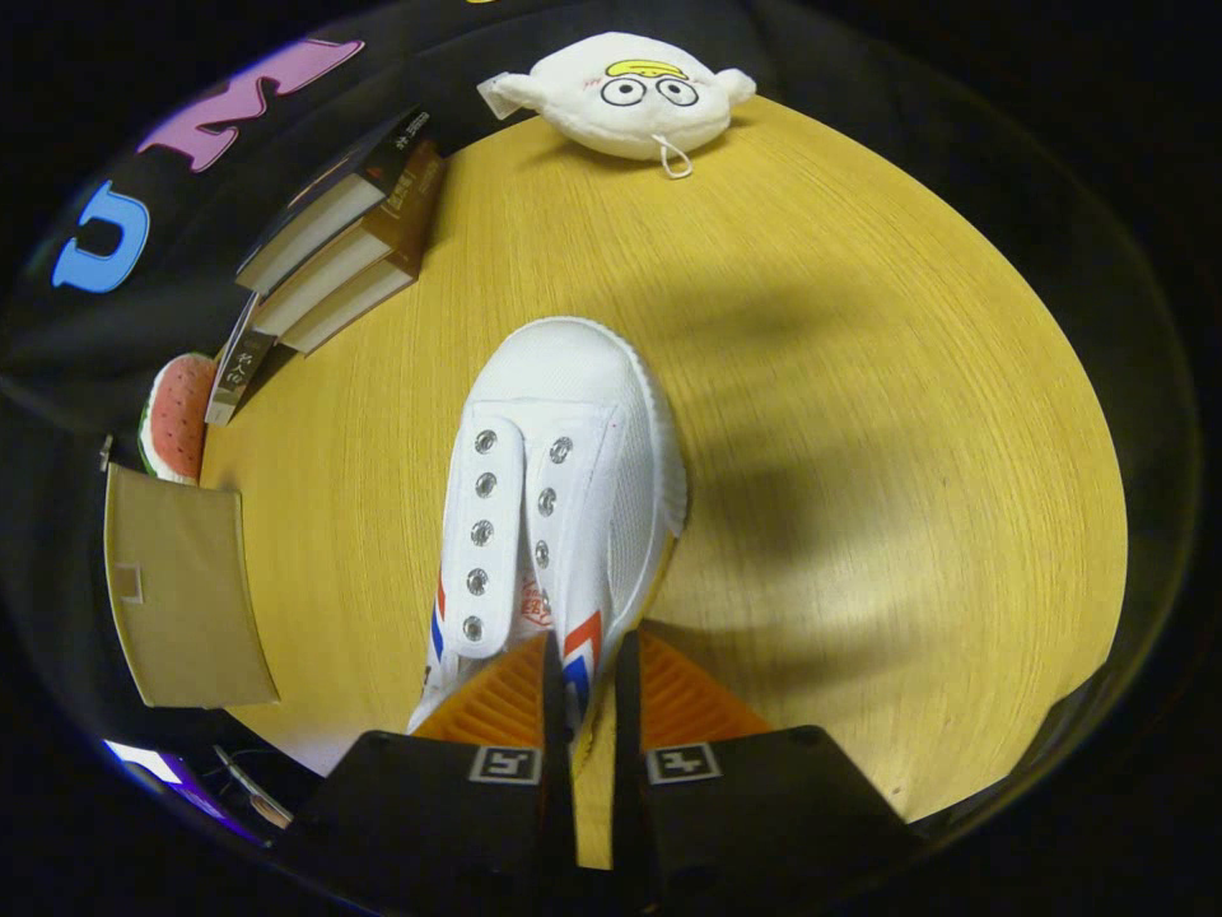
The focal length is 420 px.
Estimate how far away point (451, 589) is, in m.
0.139
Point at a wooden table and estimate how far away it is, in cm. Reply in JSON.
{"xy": [889, 511], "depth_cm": 13.3}
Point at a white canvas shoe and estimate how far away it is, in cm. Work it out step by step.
Pixel: (558, 470)
Opposite edges: (444, 515), (669, 551)
Apparent size = sqrt((669 - 444)**2 + (551 - 515)**2) = 228 px
Real size ~ 8.2 cm
Depth = focal length * real size / apparent size = 420 * 8.2 / 228 = 15.1 cm
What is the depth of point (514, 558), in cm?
13.6
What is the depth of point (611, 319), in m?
0.201
